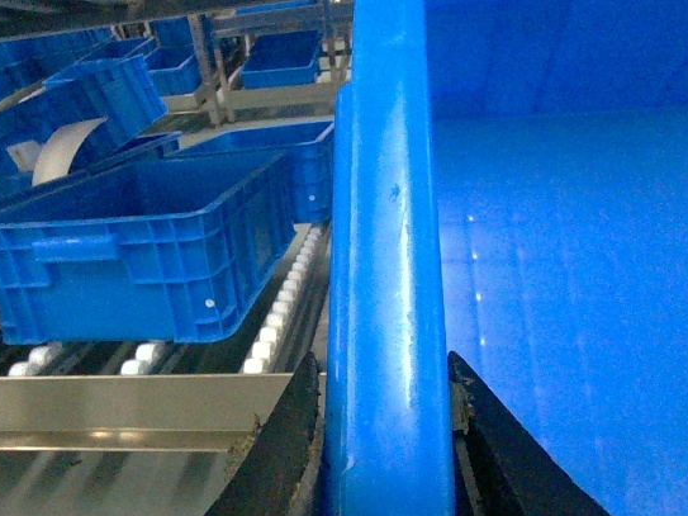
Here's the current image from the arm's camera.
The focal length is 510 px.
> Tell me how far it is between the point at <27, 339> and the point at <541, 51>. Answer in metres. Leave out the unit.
0.648
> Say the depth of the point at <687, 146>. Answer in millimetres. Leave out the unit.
269
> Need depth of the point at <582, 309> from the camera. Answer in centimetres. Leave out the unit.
23.8
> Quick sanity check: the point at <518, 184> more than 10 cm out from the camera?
Yes
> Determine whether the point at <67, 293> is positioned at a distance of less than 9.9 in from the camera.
No
